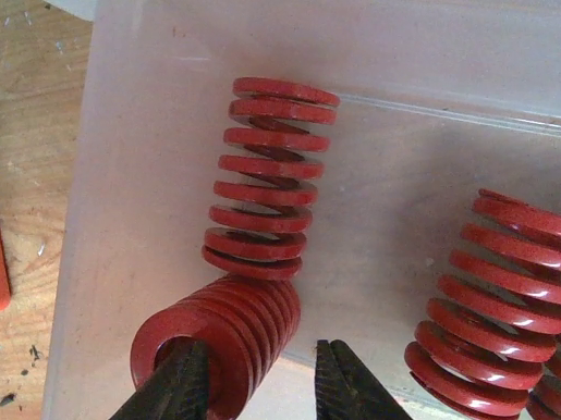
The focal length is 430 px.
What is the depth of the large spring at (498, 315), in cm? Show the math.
True size ≈ 4.9 cm
Opposite edges: (455, 409), (546, 212)
Size in the image = √((546 − 455)² + (409 − 212)²) = 217 px
Depth = focal length × true size ÷ size in the image = 430 × 4.9 ÷ 217 = 9.7 cm
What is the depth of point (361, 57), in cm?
10.2
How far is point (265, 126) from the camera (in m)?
0.11
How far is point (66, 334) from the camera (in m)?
0.08
